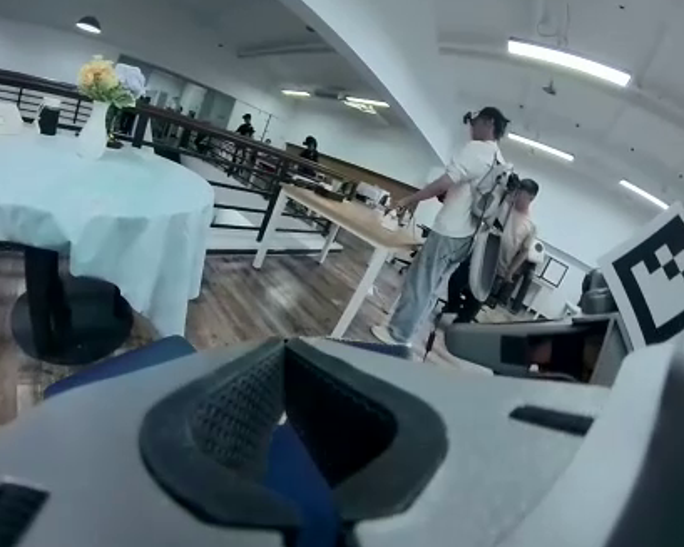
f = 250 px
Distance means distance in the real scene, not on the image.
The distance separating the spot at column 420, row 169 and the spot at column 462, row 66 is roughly 2.47 m.
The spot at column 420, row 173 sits 5.55 m from the camera.
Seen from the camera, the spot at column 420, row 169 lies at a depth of 5.52 m.
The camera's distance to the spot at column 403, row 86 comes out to 2.80 m.
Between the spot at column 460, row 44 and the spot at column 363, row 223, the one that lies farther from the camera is the spot at column 460, row 44.
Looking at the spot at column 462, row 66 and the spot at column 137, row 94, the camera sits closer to the spot at column 137, row 94.
